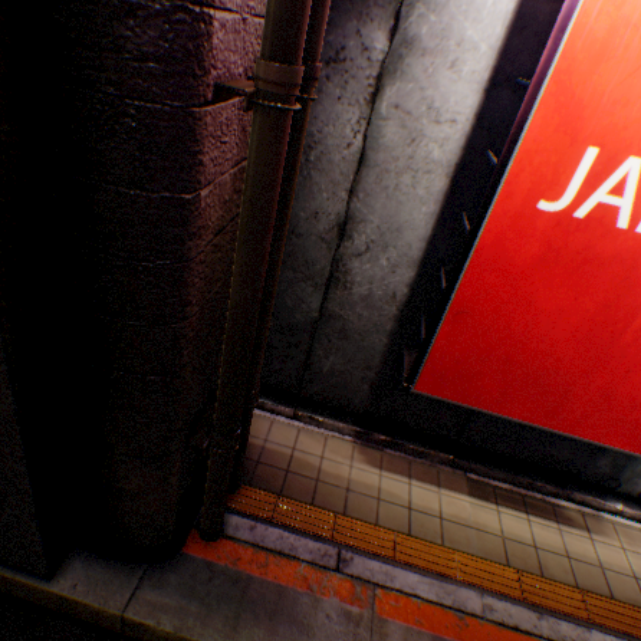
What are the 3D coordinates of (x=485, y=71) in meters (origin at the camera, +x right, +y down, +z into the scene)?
(1.28, -1.96, 3.75)

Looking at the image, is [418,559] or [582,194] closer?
[582,194]

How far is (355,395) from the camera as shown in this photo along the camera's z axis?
18.3ft

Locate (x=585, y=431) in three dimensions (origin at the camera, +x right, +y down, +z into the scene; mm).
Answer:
(2483, 1052, 4474)

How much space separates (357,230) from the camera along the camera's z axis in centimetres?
455

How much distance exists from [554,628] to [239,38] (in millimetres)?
5324

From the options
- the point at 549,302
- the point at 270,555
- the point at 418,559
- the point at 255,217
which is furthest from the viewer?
the point at 418,559

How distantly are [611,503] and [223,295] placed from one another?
5.21m

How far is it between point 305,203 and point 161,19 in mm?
2661

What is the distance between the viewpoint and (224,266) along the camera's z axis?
129 inches

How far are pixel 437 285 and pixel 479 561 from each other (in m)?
2.80

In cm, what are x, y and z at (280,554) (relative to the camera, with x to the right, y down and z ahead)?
(-38, 219, 426)

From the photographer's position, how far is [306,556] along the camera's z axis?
429 cm

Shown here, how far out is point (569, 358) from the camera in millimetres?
4125

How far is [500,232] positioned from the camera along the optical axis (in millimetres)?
3683

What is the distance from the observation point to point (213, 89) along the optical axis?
2216 mm

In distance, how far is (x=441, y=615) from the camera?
13.6 feet

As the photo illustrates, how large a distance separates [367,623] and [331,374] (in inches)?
98.4

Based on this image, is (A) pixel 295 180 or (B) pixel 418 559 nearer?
(A) pixel 295 180

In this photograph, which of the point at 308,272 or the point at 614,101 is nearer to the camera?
the point at 614,101

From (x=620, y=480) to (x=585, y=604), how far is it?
1.61m

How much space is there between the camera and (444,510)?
16.8 ft

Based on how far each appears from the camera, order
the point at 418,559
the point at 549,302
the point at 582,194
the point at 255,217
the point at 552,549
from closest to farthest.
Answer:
the point at 255,217 < the point at 582,194 < the point at 549,302 < the point at 418,559 < the point at 552,549
